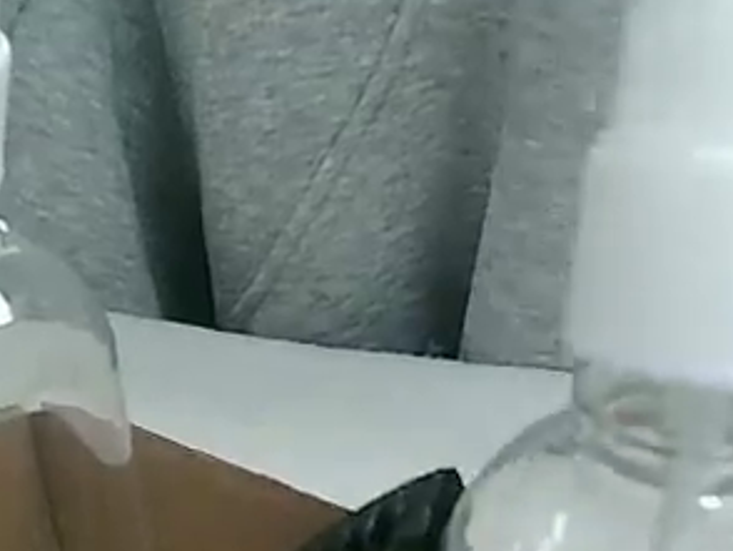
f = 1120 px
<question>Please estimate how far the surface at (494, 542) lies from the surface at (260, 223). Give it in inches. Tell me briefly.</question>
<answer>The 3D distance between the surface at (494, 542) and the surface at (260, 223) comes to 10.5 inches.</answer>
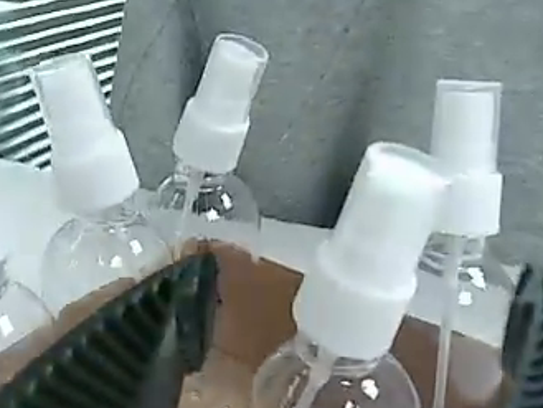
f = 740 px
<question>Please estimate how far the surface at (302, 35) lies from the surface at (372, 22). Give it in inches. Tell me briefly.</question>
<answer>The 3D distance between the surface at (302, 35) and the surface at (372, 22) comes to 1.9 inches.</answer>
